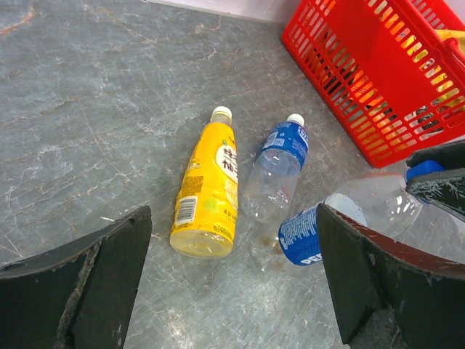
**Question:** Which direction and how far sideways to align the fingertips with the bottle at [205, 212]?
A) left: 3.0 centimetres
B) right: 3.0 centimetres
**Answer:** A

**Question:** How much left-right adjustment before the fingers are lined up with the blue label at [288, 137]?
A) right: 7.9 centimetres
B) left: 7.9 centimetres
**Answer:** A

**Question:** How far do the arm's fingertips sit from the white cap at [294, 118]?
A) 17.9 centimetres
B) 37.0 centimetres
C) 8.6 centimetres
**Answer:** B

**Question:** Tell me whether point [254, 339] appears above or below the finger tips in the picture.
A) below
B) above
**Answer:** A

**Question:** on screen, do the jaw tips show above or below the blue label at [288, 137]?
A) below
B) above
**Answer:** A

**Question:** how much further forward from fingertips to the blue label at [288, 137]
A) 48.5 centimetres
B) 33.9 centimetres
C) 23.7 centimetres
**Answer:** C

